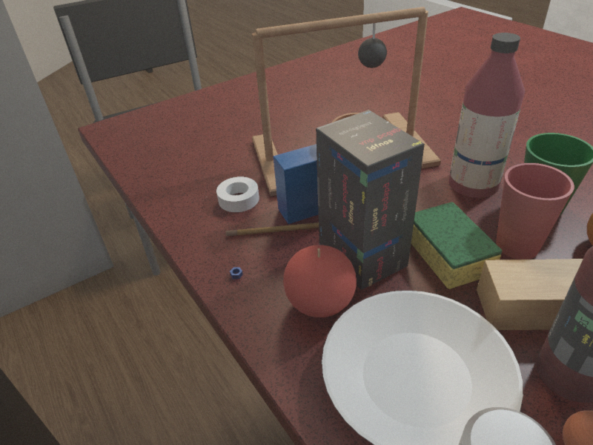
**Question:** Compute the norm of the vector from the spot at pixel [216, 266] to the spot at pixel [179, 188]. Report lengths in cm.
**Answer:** Best guess: 18.2 cm.

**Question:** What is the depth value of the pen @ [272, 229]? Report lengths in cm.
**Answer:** Somewhere near 62.3 cm.

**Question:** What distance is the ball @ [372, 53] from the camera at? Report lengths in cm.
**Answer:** It's 65.2 cm away.

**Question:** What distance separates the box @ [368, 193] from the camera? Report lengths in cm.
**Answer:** 45.6 cm or so.

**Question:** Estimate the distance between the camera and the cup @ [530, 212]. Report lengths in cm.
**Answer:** Somewhere near 51.4 cm.

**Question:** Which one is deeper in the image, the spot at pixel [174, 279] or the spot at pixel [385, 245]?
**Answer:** That would be the spot at pixel [174, 279].

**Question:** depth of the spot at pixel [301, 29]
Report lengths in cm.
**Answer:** Depth: 62.2 cm.

